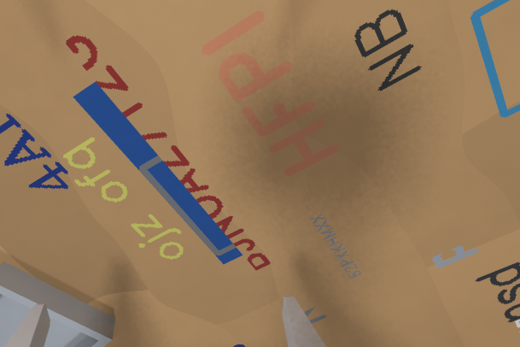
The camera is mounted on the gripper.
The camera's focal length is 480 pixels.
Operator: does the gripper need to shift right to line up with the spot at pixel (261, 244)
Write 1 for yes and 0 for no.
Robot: 1
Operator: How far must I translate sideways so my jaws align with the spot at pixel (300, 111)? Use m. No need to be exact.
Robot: 0.05 metres right
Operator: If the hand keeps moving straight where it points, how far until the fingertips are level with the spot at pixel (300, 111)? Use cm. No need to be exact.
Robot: 7 centimetres
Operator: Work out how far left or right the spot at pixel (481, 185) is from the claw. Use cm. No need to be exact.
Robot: 14 centimetres right
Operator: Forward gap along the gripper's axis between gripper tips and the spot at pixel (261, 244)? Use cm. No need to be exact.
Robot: 7 centimetres
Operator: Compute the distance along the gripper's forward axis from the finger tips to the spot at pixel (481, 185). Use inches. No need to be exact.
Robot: 3 inches
